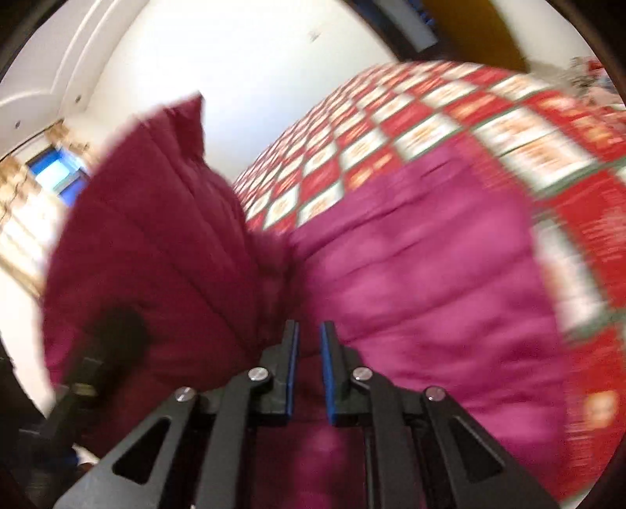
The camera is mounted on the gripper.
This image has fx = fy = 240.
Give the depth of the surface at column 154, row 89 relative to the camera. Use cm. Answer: 136.6 cm
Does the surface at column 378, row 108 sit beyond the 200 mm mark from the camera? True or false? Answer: True
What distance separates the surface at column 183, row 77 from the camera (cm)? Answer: 135.8 cm
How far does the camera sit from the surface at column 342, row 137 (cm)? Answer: 46.2 cm
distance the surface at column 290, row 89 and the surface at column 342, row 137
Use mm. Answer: 1572 mm
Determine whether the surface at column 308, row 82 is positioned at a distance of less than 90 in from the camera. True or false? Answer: True
